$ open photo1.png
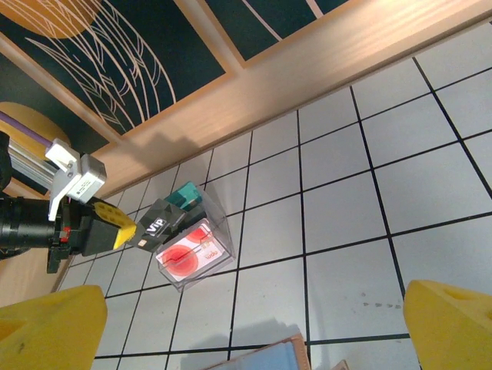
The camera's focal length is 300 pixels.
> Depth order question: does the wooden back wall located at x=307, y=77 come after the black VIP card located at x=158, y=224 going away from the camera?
Yep
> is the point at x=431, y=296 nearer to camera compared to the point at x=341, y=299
Yep
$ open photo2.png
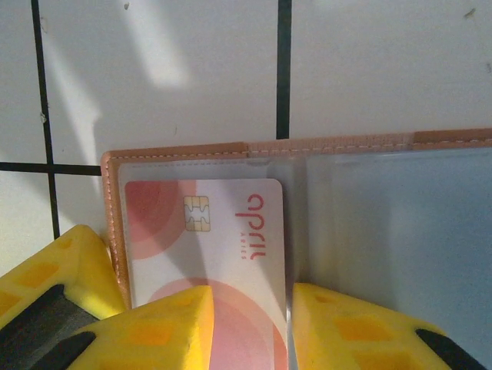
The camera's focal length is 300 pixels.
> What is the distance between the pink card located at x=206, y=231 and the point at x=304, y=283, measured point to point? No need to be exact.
33 mm
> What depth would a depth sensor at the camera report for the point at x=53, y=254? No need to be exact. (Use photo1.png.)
327 mm
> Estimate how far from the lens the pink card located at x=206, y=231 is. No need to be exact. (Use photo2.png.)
96 mm
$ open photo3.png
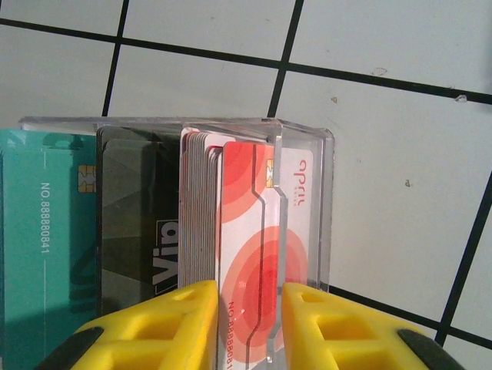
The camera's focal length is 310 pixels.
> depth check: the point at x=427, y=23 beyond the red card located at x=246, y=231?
Yep
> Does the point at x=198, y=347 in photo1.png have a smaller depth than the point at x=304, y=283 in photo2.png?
Nope
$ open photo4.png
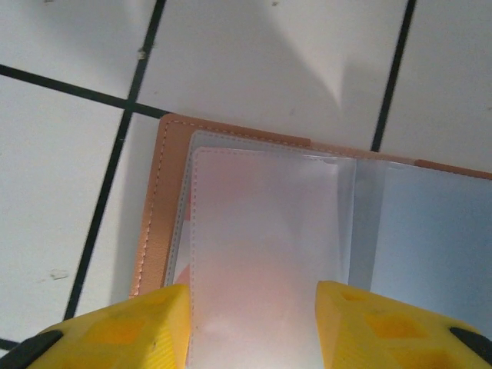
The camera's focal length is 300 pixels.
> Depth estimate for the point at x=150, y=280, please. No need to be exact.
114 mm
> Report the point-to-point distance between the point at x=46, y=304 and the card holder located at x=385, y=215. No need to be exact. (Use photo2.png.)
93 mm
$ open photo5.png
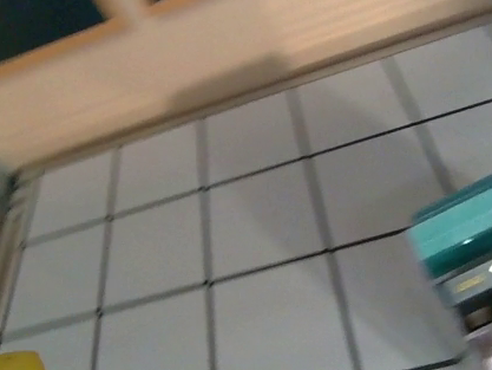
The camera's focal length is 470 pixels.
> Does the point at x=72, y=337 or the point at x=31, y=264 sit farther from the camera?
The point at x=31, y=264
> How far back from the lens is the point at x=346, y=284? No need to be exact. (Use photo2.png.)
87 mm
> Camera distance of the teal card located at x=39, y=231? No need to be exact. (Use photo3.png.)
113 mm
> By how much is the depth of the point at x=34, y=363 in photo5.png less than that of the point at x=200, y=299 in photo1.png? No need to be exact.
333 mm
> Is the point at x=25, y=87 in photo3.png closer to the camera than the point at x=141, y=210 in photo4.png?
Nope
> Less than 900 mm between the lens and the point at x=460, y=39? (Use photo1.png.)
Yep
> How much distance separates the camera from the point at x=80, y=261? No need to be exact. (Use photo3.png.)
120 mm
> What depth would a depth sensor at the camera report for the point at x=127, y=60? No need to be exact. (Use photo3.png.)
175 mm
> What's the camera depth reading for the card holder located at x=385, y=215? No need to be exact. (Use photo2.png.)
82 mm
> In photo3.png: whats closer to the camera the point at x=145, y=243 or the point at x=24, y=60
The point at x=145, y=243
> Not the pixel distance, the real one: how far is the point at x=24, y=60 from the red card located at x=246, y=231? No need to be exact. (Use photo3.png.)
196 mm
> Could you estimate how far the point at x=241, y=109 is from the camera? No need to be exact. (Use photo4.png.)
121 mm
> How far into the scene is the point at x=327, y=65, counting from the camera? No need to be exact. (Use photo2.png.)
82 mm
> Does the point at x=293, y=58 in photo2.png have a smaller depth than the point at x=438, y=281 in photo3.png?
Yep
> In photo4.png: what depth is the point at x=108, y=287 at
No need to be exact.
116 mm
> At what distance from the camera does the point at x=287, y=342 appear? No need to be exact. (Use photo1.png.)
314 mm
